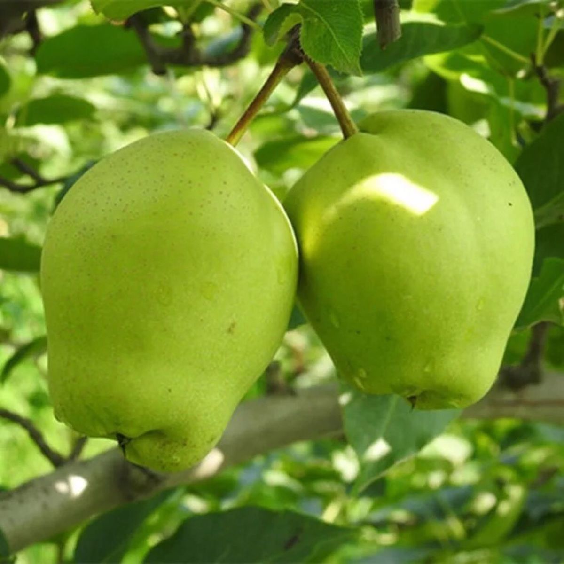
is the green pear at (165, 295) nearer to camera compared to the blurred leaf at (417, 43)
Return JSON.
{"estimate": true}
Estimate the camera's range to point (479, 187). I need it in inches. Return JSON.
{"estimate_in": 21.6}
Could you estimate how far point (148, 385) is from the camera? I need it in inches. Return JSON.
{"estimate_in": 20.5}
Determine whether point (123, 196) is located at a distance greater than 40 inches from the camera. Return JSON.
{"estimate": false}
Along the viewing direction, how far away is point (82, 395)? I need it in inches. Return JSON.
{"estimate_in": 20.8}
